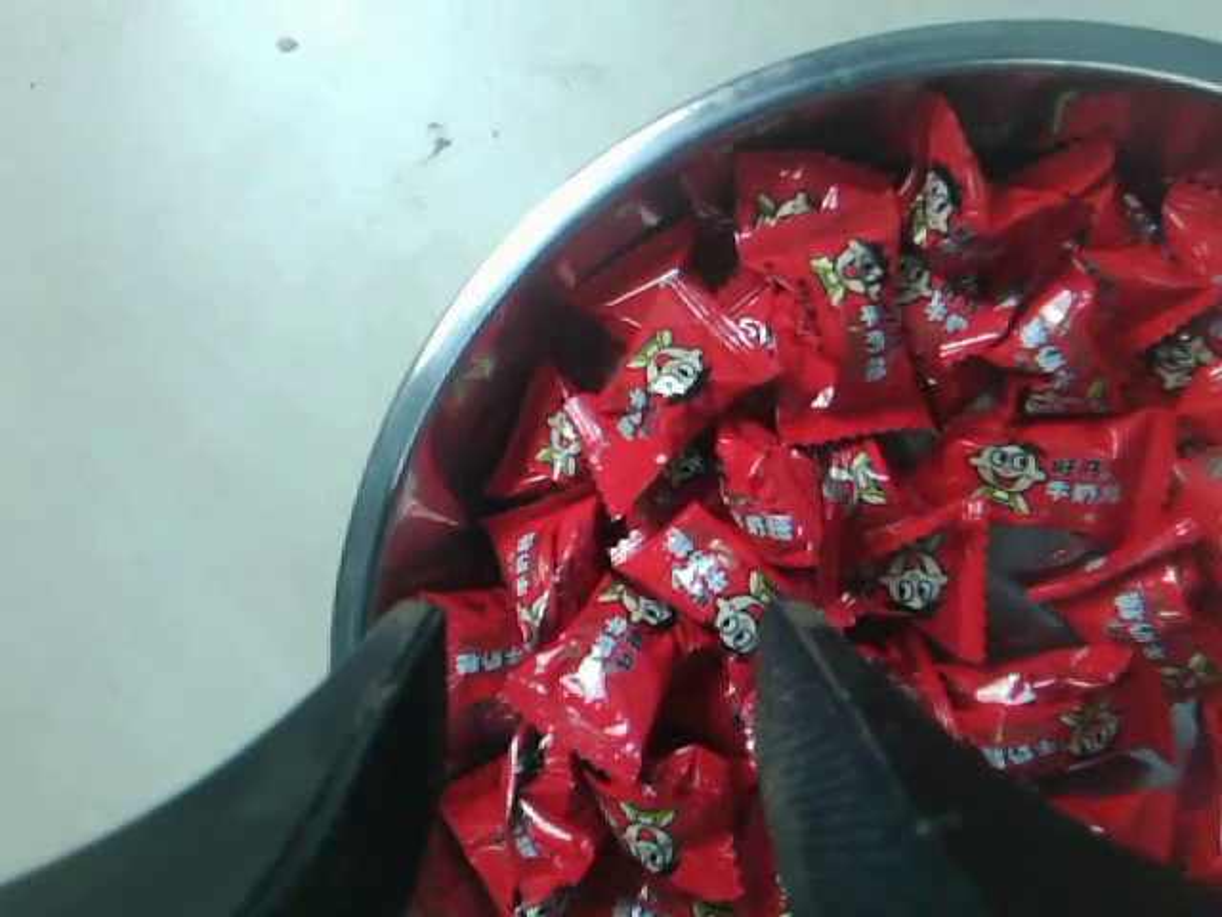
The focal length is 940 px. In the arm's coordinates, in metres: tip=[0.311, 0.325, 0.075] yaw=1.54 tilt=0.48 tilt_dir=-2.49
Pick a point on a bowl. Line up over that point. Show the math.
Bowl: at (1012, 77)
Spot straight below the gripper: (701, 590)
Error right in the image ≈ 0.053 m
Error up in the image ≈ 0.093 m
Image right, in the arm's axes = (cos(yaw), sin(yaw)) = (cos(1.54), sin(1.54)) = (0.031, 1.000)
Image up, in the arm's axes = (-sin(yaw), cos(yaw)) = (-1.000, 0.031)
Move = error right × image right + error up × image up = 0.053 × (0.031, 1.000) + 0.093 × (-1.000, 0.031) = (-0.091, 0.056) m
New position = tip + move = (0.311, 0.325) + (-0.091, 0.056) = (0.220, 0.381) m
Length of the move = √((-0.091)² + 0.056²) = 0.107 m
Already lined up (within 0.02 m)? 0.107 ≥ 0.02, so no
